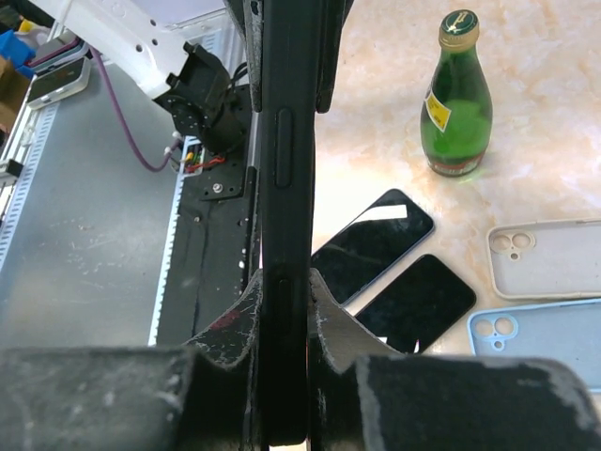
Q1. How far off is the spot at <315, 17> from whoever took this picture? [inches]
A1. About 3.0 inches.

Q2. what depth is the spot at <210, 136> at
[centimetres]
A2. About 50.1 centimetres.

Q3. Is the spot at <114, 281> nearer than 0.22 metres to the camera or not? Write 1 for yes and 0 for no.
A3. 0

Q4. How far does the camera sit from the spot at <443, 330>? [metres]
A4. About 0.360 metres.

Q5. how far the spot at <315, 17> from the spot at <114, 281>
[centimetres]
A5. About 54.1 centimetres.

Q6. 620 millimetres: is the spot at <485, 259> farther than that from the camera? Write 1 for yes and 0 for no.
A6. 0

